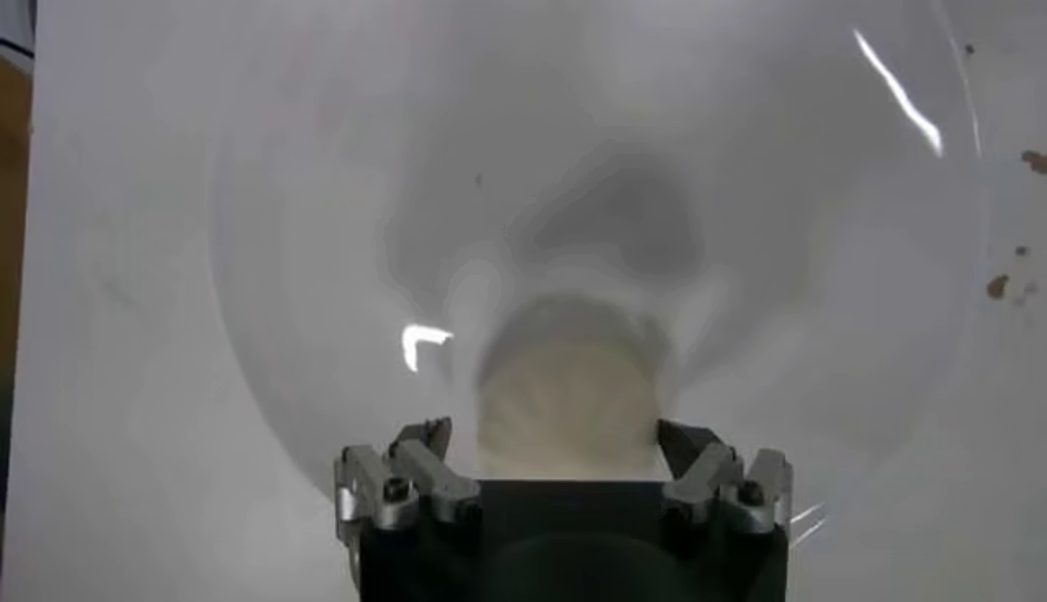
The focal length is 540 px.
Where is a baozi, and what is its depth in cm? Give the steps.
Position in the image: (568, 396)
Edge pixels: (480, 409), (658, 409)
Size in pixels = 658 - 480 = 178 px
Physical size ≈ 8.3 cm
Depth = focal length × physical size / size in pixels = 540 × 8.3 / 178 = 25.2 cm
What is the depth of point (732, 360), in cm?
24.6
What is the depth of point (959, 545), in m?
0.257
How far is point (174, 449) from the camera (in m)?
0.261
